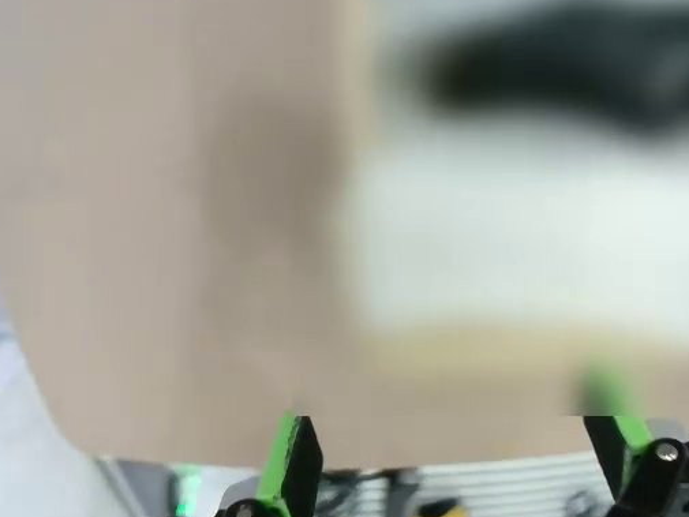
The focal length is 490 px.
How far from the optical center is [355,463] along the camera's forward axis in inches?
21.57

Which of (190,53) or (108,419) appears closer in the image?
(190,53)

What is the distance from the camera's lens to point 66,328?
51.1 cm

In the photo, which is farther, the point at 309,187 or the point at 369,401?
the point at 369,401

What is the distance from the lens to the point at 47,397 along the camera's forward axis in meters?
0.564

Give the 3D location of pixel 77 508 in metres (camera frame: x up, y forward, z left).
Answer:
(-0.936, 1.532, 1.037)

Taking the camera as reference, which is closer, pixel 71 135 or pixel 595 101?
pixel 595 101

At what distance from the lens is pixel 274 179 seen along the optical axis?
42.2 cm

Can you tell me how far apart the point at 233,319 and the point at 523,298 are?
275mm

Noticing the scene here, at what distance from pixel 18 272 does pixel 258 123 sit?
340mm

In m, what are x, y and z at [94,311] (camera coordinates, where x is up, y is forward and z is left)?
(-0.056, 0.497, 0.275)

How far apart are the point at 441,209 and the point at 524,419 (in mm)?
286

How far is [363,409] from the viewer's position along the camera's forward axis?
20.21 inches

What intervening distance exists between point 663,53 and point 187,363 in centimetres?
52.3

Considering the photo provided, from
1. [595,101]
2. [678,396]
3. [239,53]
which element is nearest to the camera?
[595,101]

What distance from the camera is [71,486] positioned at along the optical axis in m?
1.540

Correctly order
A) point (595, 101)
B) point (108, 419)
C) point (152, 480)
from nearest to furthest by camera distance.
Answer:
point (595, 101) < point (108, 419) < point (152, 480)

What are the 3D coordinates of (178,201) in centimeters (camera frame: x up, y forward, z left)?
(5.3, 43.7, 15.3)

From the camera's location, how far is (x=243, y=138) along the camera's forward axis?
1.347ft

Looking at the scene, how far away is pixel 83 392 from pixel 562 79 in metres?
0.608

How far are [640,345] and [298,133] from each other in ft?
1.201

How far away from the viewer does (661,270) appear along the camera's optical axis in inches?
13.99

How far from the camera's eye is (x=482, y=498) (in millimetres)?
738
